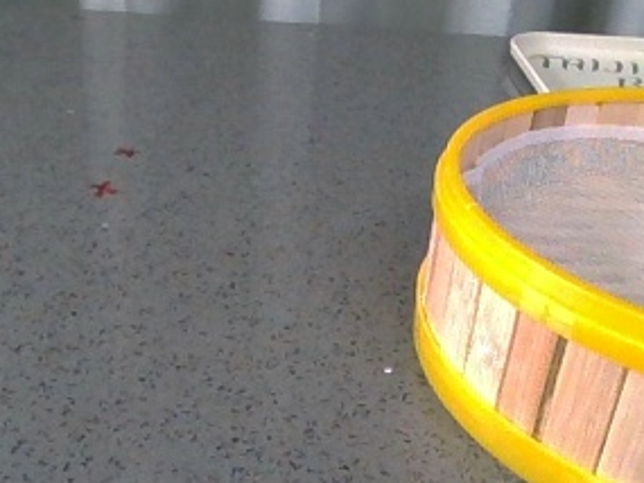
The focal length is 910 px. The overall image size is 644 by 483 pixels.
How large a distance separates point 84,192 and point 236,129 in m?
0.117

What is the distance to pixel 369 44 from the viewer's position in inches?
27.98

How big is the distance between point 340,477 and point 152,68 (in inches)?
16.45

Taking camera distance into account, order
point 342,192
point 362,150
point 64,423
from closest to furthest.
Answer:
1. point 64,423
2. point 342,192
3. point 362,150

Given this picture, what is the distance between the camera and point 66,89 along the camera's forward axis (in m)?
0.567

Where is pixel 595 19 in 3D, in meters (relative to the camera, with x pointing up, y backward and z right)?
(0.181, -0.773, 0.224)

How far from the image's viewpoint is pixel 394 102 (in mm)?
585

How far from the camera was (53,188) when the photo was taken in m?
0.433

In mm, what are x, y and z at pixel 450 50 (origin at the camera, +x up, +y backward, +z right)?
(143, -706, 97)

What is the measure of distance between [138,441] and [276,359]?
64mm

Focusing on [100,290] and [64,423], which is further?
[100,290]

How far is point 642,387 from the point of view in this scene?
9.25 inches

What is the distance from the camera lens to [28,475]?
0.254 meters

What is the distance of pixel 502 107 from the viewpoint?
1.226 ft

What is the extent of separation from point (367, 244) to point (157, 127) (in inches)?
6.83

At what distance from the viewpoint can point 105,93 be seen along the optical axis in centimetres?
56.3

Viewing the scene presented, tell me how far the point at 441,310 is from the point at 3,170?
25.6 cm

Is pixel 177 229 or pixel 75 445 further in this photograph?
pixel 177 229

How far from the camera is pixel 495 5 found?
0.744m

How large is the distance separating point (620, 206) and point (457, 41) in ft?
1.237

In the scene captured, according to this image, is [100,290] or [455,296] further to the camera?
[100,290]

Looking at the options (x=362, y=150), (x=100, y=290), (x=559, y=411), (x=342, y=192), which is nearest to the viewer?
(x=559, y=411)

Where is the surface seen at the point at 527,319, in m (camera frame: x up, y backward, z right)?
(-0.022, -0.256, 0.058)
